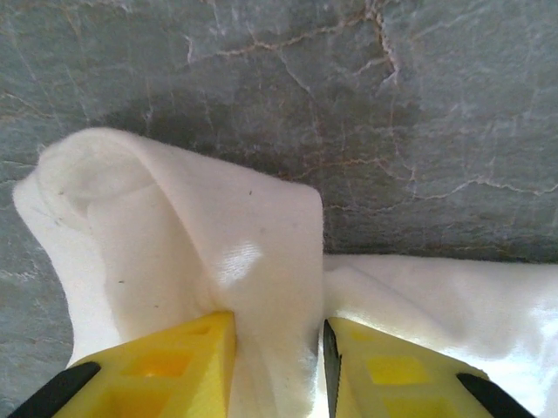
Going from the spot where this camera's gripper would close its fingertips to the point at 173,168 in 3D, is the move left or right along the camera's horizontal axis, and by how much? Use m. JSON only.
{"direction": "left", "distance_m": 0.028}

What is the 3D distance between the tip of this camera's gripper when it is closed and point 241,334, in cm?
1.0

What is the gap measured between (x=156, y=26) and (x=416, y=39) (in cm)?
5.9

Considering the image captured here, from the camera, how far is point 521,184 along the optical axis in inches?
3.51

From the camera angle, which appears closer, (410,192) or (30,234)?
(410,192)

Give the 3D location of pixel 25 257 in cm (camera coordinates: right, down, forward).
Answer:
(-9.8, 1.9, 13.4)

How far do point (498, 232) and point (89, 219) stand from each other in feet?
0.40

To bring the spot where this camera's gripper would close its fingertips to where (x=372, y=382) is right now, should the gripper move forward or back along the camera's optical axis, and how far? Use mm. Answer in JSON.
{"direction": "back", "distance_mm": 33}

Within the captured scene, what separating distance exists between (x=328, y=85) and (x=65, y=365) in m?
0.19

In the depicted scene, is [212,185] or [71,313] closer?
[212,185]

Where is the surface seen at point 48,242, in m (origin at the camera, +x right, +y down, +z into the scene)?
(-0.080, 0.012, 0.120)

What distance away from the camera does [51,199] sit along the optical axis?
10.4 centimetres

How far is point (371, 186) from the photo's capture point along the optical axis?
9.6 cm

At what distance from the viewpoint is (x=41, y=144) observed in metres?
0.10

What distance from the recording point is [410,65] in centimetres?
7.7

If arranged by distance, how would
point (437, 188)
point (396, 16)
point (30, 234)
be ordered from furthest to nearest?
point (30, 234), point (437, 188), point (396, 16)

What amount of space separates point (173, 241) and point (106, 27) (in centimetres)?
5.6

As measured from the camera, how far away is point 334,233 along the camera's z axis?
0.350ft

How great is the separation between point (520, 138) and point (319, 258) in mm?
58

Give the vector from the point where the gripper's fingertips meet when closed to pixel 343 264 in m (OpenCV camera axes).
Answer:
(0.020, -0.018, 0.011)

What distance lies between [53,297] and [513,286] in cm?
17.2

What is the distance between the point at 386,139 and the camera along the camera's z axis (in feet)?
0.29

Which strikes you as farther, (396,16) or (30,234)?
(30,234)

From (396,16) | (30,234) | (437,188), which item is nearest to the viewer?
(396,16)

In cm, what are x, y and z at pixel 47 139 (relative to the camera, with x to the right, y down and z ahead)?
(-6.8, -2.1, 10.1)

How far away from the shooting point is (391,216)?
0.10 m

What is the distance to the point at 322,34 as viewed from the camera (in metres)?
0.08
